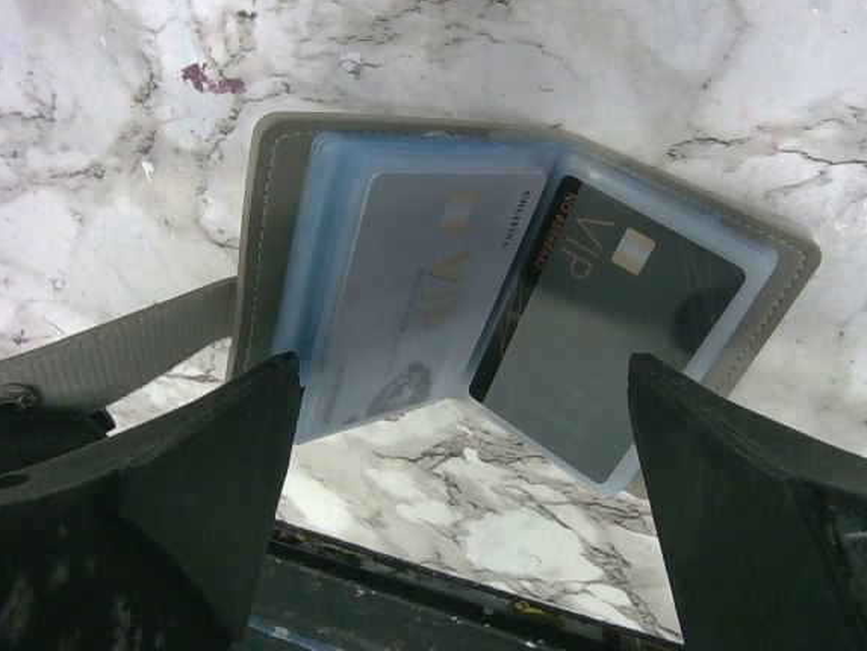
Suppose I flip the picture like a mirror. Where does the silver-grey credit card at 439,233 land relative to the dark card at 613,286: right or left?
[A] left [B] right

B

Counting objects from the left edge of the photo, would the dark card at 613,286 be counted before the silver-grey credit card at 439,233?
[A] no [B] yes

A

